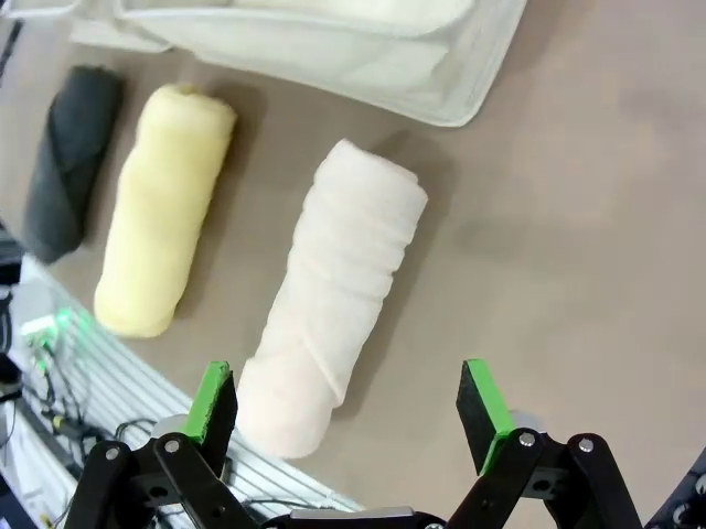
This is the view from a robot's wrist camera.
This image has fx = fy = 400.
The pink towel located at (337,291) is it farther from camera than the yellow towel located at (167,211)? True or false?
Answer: False.
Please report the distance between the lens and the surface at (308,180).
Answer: The depth is 12.4 in.
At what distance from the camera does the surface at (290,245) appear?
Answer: Approximately 12.7 in.
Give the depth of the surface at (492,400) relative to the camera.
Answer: Its depth is about 4.4 in.
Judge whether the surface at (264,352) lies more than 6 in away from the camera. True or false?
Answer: True.
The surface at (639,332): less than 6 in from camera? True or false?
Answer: False.
